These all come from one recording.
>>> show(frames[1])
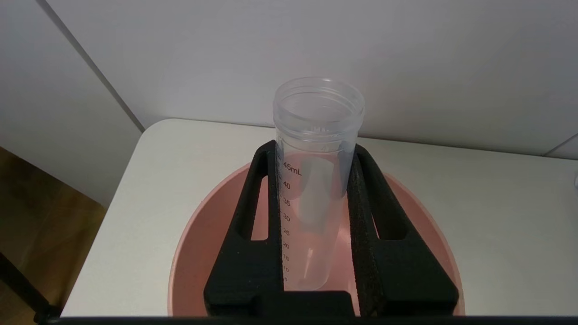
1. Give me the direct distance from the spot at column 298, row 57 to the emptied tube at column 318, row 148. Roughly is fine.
About 12cm.
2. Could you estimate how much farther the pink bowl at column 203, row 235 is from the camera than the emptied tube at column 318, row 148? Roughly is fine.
About 7cm.
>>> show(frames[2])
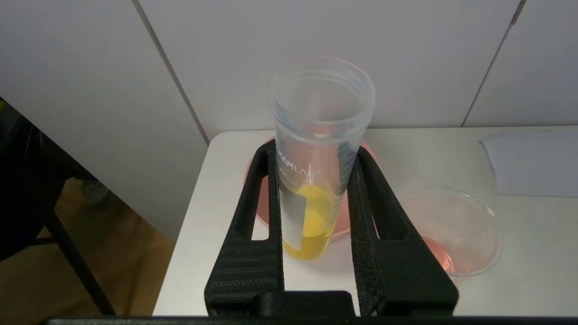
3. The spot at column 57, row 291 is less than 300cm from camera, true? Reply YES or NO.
YES.
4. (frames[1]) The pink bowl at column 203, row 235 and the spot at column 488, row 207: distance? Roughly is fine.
About 23cm.
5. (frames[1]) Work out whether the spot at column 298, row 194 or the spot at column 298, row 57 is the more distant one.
The spot at column 298, row 57.
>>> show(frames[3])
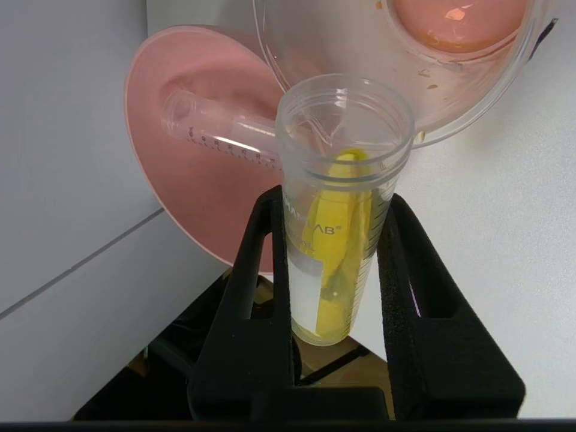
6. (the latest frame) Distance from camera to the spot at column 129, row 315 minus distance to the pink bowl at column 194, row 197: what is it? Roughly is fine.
About 26cm.
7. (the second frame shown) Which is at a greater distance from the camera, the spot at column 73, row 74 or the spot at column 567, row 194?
The spot at column 73, row 74.
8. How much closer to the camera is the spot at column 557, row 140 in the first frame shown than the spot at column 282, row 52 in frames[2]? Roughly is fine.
10cm.
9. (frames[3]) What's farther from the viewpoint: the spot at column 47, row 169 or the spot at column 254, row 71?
The spot at column 47, row 169.
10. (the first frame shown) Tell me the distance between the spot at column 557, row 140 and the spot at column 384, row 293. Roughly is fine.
About 29cm.
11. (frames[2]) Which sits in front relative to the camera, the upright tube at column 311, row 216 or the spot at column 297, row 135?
The spot at column 297, row 135.
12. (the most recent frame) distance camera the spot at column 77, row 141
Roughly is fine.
About 30cm.
